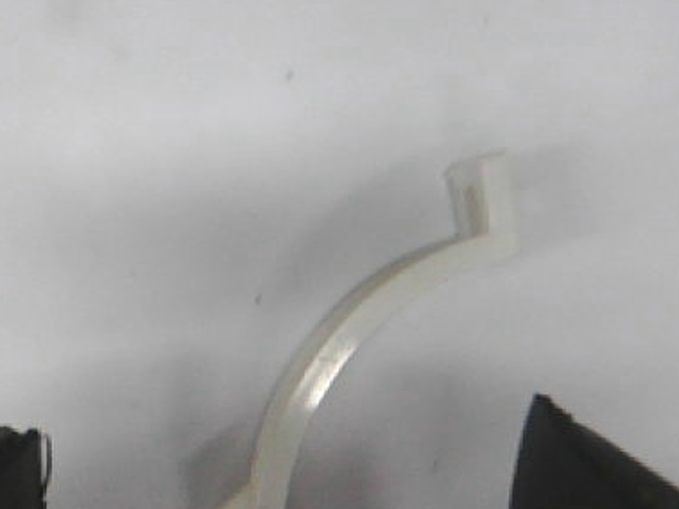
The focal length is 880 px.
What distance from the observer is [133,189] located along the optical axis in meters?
0.184

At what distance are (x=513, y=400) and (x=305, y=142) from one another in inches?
2.89

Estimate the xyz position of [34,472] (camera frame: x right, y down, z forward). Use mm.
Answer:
(-42, 30, 119)

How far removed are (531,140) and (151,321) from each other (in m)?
0.093

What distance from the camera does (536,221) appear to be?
0.200 metres

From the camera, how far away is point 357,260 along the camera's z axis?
0.631 ft

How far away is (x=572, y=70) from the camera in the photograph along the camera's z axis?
0.662 feet

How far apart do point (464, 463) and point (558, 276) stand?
1.83 inches

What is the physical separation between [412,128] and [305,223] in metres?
0.032

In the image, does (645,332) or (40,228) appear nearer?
(40,228)

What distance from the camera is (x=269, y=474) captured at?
168 millimetres

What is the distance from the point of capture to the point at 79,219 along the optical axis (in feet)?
0.597

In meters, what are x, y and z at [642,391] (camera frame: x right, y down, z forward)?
(0.068, 0.031, 0.204)

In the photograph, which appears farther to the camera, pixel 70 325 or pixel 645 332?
pixel 645 332

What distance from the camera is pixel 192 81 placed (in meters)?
0.187

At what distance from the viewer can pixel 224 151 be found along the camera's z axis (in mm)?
188

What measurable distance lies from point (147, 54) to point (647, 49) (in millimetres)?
111

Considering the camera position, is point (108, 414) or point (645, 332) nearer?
point (108, 414)

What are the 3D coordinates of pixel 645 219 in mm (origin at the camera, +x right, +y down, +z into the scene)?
(69, -8, 204)

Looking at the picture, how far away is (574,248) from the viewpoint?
201mm

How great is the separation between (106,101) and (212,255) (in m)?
0.039
